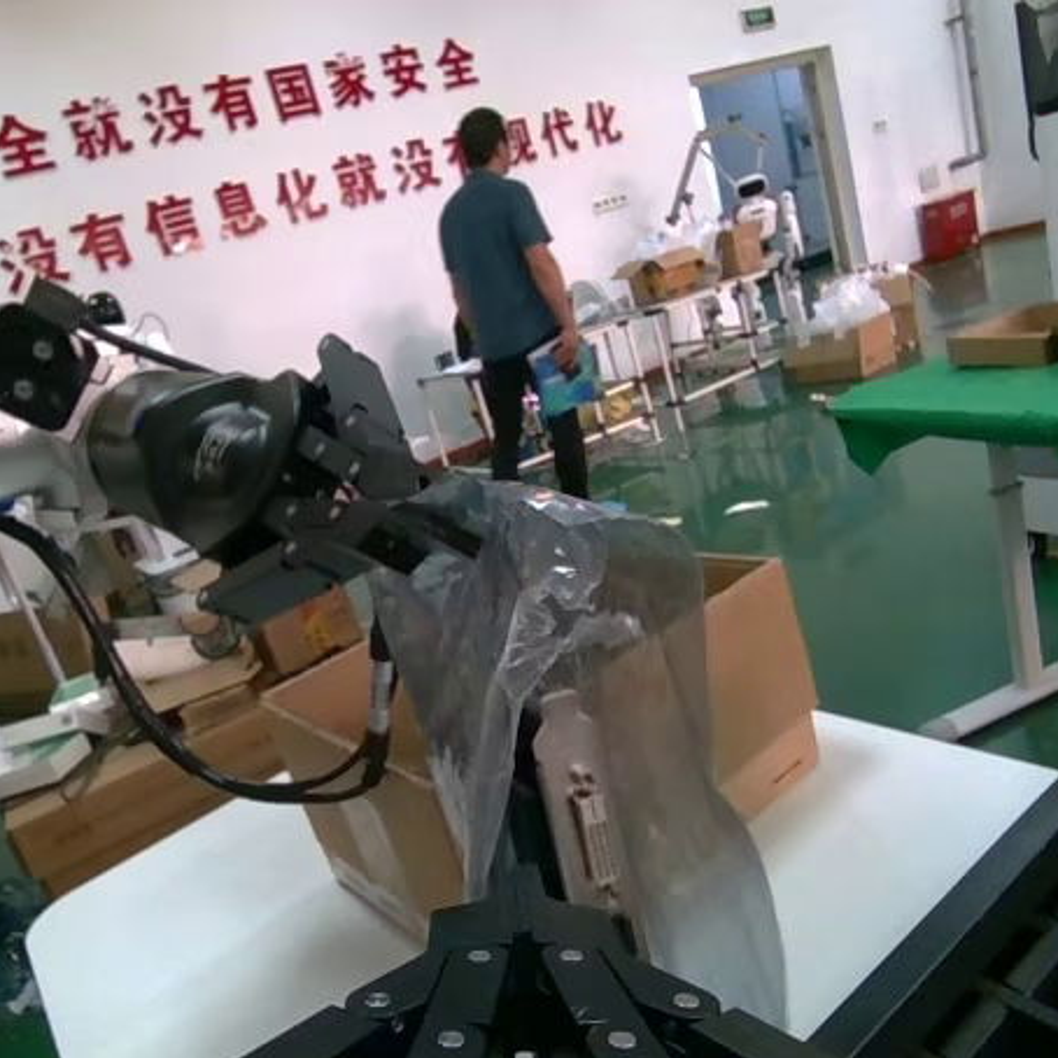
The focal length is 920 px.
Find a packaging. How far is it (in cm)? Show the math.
Location: (320, 628)
Endpoints: (262, 658), (353, 611)
Size in the image = √((353 - 262)² + (658 - 611)²) = 102 px
Physical size ≈ 24.2 cm
Distance = focal length × physical size / size in the image = 920 × 24.2 / 102 = 218.3 cm
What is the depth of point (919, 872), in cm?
54.0
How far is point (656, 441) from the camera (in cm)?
485.3
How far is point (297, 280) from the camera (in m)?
5.078
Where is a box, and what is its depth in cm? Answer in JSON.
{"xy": [854, 355], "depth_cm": 455.4}
